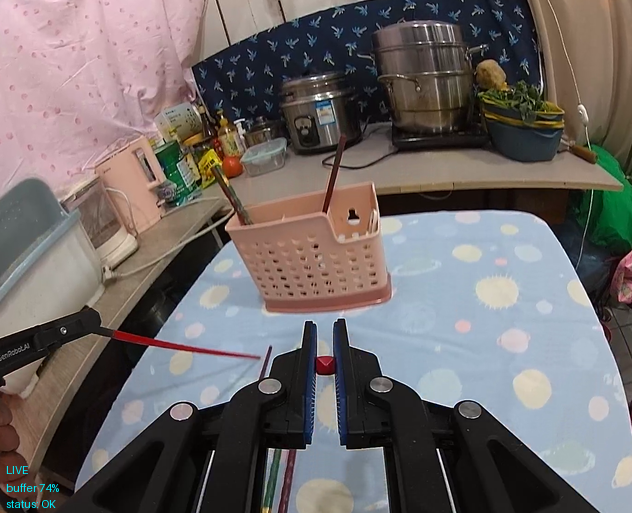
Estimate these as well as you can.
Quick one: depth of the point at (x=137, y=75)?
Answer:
roughly 77.5 cm
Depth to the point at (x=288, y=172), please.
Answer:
roughly 81.6 cm
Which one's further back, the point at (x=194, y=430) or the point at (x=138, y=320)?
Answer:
the point at (x=138, y=320)
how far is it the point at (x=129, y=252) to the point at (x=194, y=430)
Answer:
roughly 67.7 cm
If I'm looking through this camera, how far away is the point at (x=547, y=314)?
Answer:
roughly 26.1 cm
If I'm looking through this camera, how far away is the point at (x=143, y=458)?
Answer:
roughly 4.5 cm
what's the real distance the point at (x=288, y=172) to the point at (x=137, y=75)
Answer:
roughly 76.3 cm
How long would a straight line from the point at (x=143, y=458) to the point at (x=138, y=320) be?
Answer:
roughly 69.6 cm
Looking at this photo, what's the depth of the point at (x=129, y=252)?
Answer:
roughly 58.4 cm
